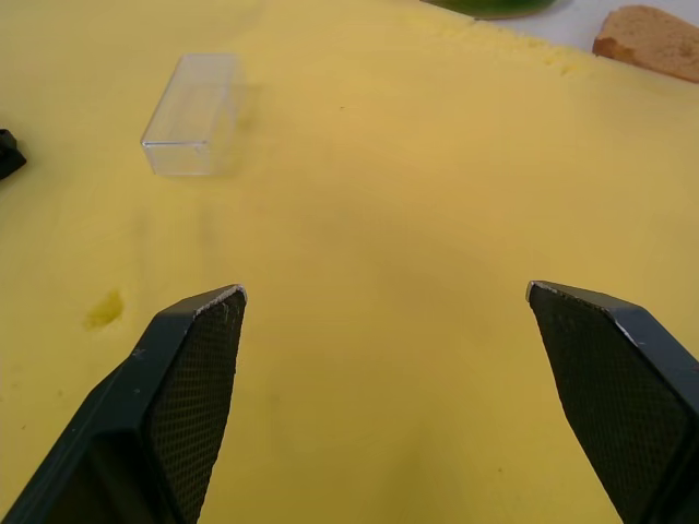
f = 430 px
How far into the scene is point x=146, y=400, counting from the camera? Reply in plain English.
The range from the camera to point x=146, y=400 is 2.3 inches.
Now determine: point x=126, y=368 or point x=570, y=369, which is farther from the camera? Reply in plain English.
Between point x=126, y=368 and point x=570, y=369, the more distant from the lens is point x=570, y=369.
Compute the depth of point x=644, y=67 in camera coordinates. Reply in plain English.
Looking through the camera, point x=644, y=67 is about 12.3 inches away.
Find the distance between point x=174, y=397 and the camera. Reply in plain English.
From the lens, point x=174, y=397 is about 2.5 inches away.
